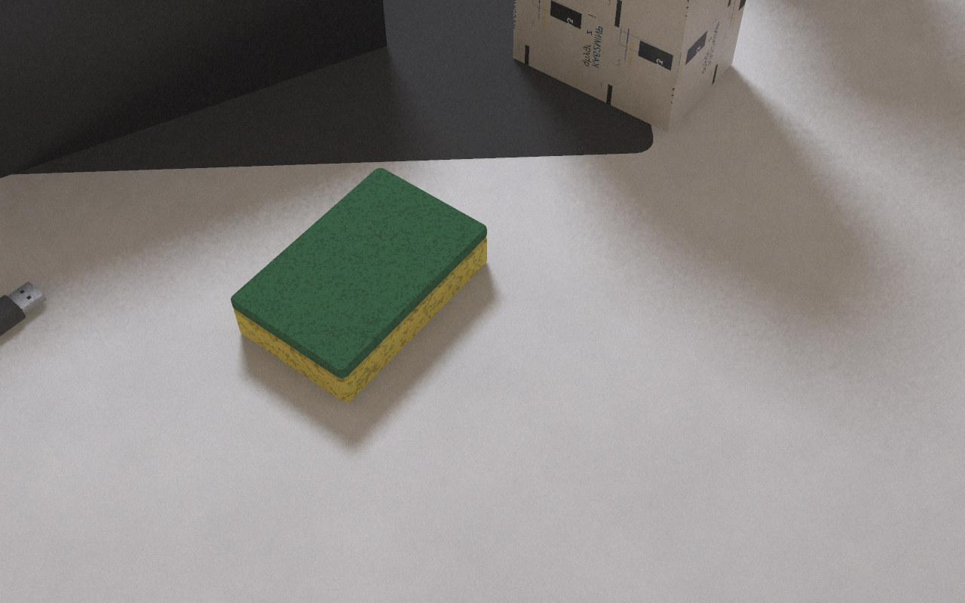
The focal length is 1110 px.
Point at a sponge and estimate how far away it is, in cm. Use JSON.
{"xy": [361, 283], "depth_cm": 49.0}
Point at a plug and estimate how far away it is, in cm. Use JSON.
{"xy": [18, 305], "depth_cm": 50.7}
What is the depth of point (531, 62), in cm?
61.2
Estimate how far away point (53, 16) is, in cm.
51.7
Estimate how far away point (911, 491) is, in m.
0.453
